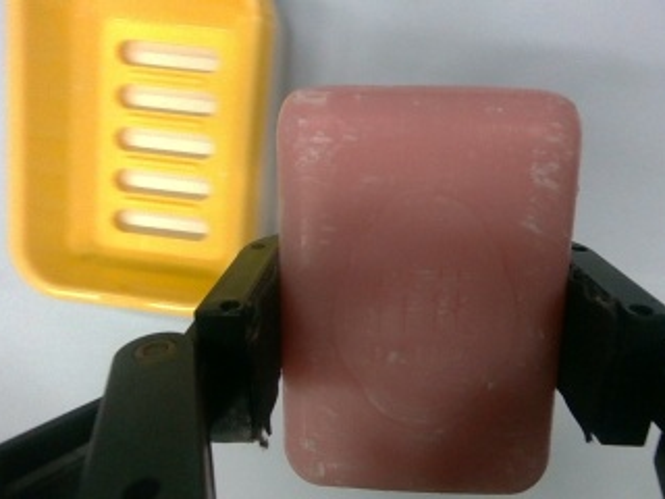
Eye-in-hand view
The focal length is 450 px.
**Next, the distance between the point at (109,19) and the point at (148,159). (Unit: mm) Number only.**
55

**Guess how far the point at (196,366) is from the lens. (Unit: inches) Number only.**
2.5

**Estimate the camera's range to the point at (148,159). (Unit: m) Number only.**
0.195

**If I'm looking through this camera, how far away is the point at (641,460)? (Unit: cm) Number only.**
19.9

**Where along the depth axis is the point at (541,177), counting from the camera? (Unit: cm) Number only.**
6.4

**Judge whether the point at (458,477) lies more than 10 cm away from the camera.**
No.

